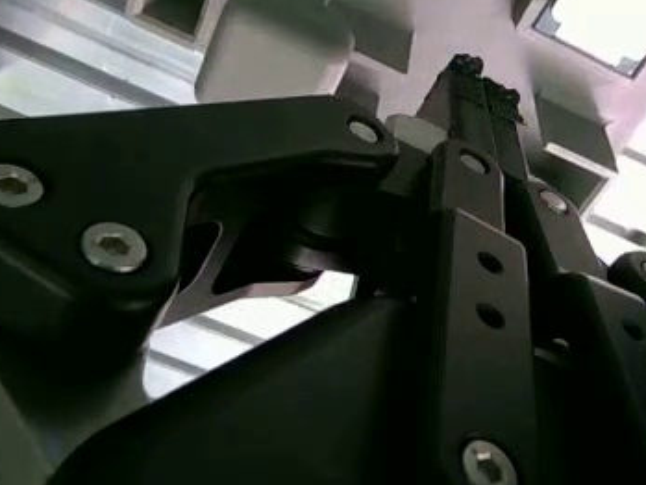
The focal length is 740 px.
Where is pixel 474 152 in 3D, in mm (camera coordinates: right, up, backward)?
(25, 15, -120)

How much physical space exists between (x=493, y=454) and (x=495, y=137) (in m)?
0.082

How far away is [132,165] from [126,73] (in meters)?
0.264

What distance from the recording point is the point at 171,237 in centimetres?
8.0

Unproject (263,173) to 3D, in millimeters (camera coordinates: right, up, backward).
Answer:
(-8, 9, -97)

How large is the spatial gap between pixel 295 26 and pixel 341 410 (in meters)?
0.105

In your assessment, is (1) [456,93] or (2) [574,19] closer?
(1) [456,93]

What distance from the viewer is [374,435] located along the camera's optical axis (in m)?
0.072

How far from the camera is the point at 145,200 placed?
0.083 meters

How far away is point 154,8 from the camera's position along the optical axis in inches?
10.68

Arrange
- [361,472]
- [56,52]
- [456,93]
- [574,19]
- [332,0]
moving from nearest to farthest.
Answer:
[361,472]
[456,93]
[574,19]
[332,0]
[56,52]

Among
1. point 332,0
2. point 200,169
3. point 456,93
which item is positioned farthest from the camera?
point 332,0

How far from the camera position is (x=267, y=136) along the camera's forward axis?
0.333ft

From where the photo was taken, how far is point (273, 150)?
0.099m

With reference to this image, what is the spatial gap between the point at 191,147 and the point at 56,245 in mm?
25

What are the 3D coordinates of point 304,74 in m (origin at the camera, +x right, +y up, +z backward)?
(-0.004, 0.037, -0.160)

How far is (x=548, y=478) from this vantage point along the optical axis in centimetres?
7.4

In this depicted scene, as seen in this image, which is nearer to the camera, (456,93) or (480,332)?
(480,332)

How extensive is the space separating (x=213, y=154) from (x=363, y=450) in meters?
0.042

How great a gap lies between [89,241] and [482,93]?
0.103 m

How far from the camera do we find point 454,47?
29.5cm

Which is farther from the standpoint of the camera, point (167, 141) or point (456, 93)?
point (456, 93)

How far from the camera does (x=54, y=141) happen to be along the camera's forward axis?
8.5 cm
